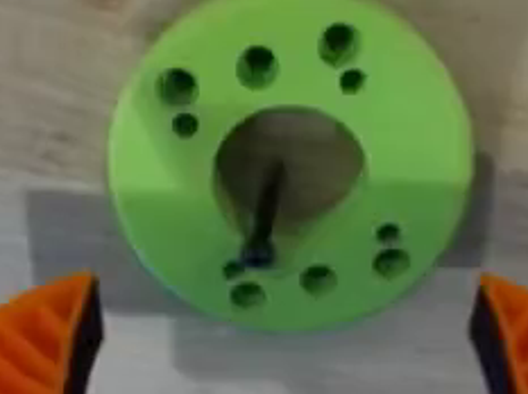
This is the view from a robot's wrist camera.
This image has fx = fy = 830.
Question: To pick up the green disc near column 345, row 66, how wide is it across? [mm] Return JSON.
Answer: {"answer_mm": 87}

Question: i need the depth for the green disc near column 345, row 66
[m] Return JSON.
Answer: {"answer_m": 0.187}

